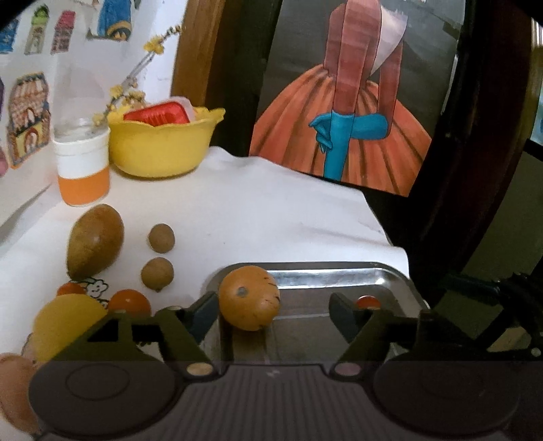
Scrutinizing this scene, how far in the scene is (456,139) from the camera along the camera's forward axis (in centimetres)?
69.5

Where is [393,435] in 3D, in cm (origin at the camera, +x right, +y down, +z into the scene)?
(2.4, 4.0, 3.4)

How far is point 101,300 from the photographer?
170 mm

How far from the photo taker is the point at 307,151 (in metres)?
0.74

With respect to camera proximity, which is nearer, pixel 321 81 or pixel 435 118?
pixel 321 81

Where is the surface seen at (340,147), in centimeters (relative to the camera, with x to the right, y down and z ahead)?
(20.8, -27.7, 73.4)

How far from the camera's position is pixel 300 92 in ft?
2.08

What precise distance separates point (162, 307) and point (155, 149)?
0.23 meters

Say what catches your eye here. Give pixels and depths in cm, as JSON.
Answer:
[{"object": "white-covered bench", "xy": [258, 217], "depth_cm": 33.0}, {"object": "brown oval fruit", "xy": [96, 240], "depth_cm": 17.4}, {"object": "metal tray", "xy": [339, 273], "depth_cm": 24.4}, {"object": "orange fruit", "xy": [249, 297], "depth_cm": 17.0}]

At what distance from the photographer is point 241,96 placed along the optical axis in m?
0.64

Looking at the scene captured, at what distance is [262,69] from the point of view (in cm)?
59.2

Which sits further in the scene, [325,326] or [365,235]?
[365,235]

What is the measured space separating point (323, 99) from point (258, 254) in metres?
0.59

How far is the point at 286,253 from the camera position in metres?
0.28

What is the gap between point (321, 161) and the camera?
0.76 metres

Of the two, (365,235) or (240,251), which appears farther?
(365,235)

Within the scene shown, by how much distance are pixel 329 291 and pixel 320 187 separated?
0.907 ft

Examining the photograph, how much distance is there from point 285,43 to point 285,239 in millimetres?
588
